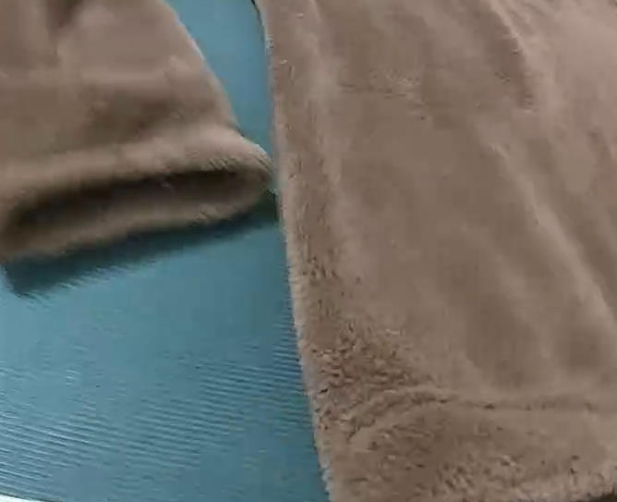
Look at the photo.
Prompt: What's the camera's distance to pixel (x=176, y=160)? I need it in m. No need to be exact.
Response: 0.21

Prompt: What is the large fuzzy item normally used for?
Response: wearing to keep warm

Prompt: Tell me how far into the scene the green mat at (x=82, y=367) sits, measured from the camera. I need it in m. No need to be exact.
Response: 0.17

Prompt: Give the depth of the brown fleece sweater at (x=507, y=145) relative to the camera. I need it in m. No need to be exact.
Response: 0.29

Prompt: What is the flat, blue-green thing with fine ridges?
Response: a mat or table covering

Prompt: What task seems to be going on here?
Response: A fuzzy garment is apparently being laid out or folded on a flat surface.

